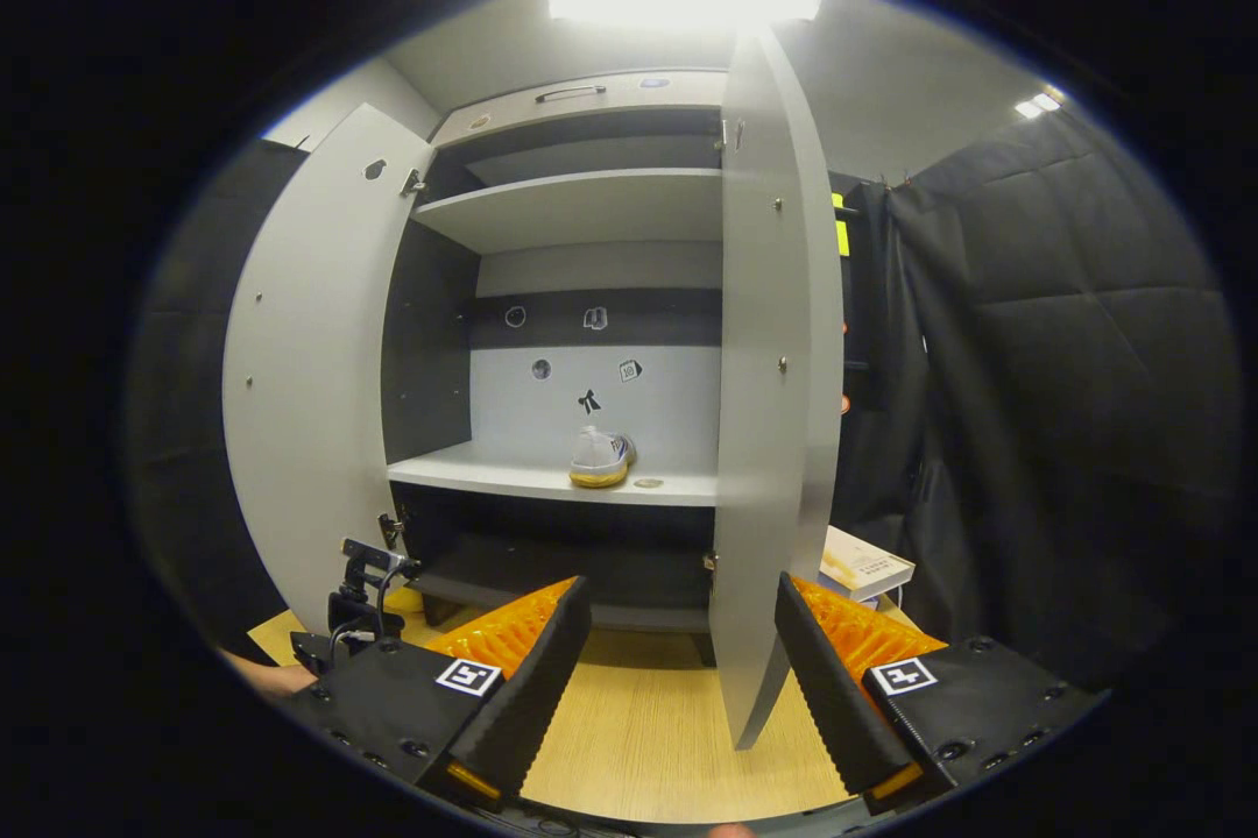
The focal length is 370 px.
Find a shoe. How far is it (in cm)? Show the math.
Position in the image: (602, 461)
Endpoints: (574, 452), (628, 467)
Size in the image = sqrt((628 - 574)^2 + (467 - 452)^2) = 56 px
Physical size: about 6.6 cm
Distance = focal length * physical size / size in the image = 370 * 6.6 / 56 = 43.6 cm
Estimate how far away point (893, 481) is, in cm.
98.4
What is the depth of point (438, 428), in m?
0.547
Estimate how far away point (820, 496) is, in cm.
14.5
